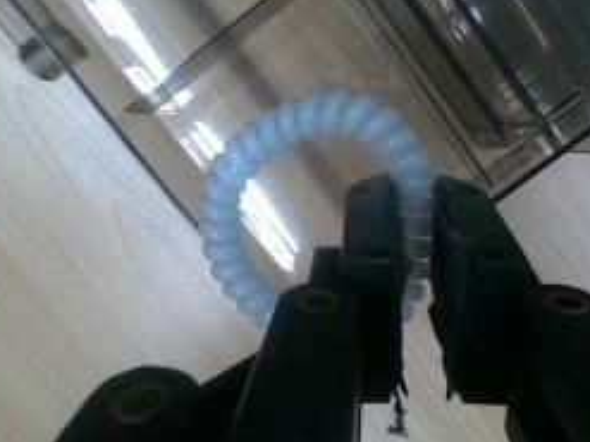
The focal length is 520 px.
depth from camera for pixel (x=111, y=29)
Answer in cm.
approximately 21.2 centimeters
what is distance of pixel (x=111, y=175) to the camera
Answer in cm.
approximately 22.3 centimeters
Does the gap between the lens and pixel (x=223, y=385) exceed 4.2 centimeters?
yes
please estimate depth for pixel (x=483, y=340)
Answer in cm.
approximately 7.5 centimeters
